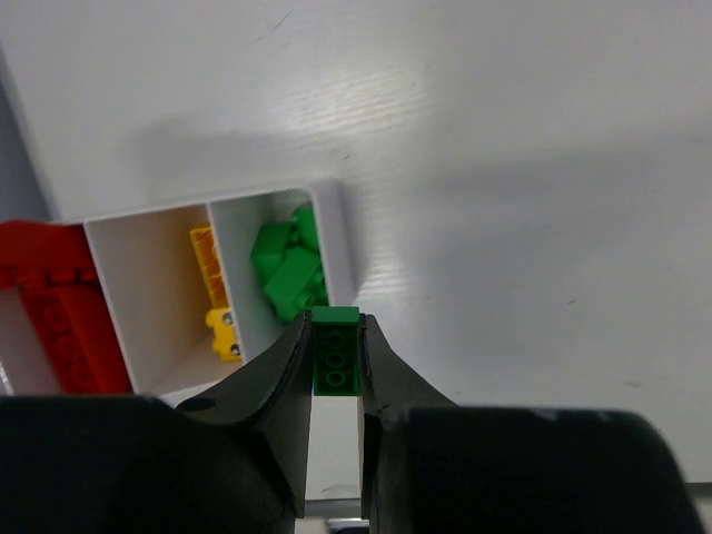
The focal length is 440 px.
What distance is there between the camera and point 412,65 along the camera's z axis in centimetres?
26.2

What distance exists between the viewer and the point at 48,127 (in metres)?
0.311

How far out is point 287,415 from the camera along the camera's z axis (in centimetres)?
8.2

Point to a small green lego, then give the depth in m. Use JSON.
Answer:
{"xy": [335, 354], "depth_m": 0.152}

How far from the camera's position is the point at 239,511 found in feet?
0.197

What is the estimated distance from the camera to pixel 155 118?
11.65 inches

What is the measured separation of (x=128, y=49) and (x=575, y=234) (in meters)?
0.315

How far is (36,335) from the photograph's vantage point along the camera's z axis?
0.217m

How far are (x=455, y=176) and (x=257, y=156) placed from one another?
131 millimetres

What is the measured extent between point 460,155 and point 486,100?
0.035 meters

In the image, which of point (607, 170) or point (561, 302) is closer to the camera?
point (607, 170)

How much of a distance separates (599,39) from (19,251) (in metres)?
0.306

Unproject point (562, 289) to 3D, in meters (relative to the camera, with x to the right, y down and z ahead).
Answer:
(0.136, 0.013, 0.284)

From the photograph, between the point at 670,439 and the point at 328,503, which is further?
the point at 328,503

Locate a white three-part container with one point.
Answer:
[339, 234]

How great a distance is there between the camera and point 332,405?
0.337m

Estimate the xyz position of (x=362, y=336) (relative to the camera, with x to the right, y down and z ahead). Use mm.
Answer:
(2, 18, 121)

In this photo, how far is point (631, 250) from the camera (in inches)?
10.67

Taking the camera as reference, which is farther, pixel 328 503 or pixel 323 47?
pixel 328 503
